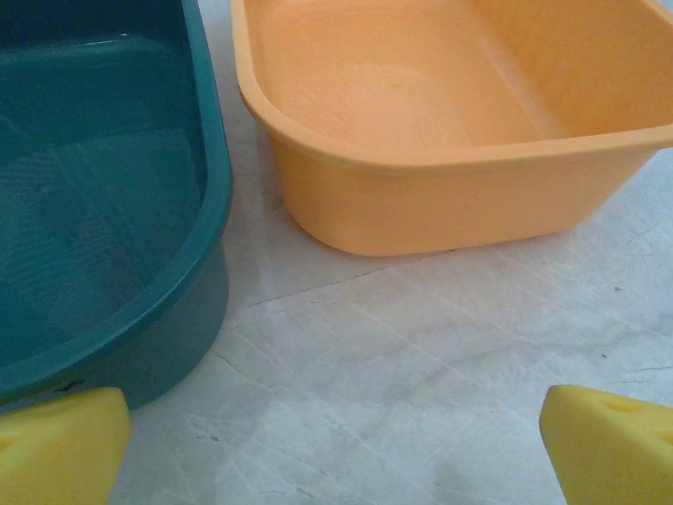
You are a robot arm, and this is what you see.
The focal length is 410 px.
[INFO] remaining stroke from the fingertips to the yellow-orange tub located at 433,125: 15.5cm
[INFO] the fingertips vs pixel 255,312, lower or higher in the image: lower
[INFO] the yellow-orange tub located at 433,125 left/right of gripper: right
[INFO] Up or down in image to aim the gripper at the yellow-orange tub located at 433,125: up
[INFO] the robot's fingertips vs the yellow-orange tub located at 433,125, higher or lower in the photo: lower
